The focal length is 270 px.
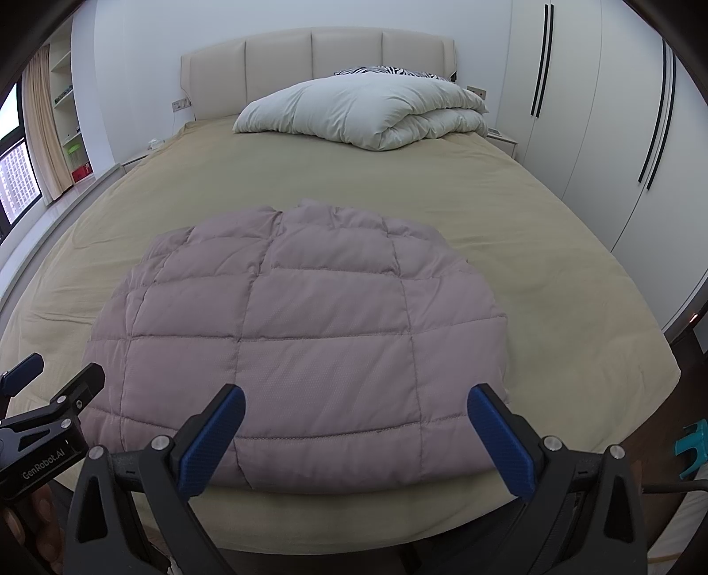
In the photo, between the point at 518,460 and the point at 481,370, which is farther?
the point at 481,370

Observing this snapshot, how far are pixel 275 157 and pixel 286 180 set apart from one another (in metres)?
0.22

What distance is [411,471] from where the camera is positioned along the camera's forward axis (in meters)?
0.17

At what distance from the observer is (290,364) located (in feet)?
0.65

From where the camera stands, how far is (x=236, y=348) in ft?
0.66

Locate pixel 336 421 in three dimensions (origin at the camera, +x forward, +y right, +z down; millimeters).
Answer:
(177, -12, 81)

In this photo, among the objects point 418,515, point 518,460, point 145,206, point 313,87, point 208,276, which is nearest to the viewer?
point 518,460

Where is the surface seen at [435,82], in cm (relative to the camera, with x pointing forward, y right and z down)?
(74.4, 30.8, -85.4)

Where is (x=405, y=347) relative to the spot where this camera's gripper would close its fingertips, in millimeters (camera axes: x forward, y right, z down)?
(85, 39, -3)

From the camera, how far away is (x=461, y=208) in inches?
19.78

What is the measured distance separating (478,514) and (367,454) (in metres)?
0.13

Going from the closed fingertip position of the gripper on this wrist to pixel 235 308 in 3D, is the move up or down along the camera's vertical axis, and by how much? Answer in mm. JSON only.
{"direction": "up", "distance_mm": 34}

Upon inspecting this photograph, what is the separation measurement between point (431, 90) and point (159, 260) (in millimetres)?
1002

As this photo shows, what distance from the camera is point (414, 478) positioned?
169mm

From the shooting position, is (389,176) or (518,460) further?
(389,176)

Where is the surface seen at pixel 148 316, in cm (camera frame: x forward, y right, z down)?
(20.8, -20.2, 1.1)

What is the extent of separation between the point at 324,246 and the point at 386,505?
0.25 metres

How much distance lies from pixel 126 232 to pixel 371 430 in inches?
27.40

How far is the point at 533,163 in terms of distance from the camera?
1.40 m

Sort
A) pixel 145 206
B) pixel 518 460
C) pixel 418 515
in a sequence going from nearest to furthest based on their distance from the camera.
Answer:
pixel 518 460 < pixel 418 515 < pixel 145 206

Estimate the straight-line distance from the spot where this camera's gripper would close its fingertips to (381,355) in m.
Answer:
0.08

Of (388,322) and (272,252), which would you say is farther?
(272,252)

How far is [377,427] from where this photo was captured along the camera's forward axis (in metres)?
0.18

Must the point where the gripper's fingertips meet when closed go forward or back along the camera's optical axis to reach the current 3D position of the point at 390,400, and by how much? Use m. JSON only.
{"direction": "forward", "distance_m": 0.058}

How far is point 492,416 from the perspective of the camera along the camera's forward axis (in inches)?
3.33

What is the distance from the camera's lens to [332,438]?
172 millimetres

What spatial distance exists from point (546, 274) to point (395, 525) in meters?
0.43
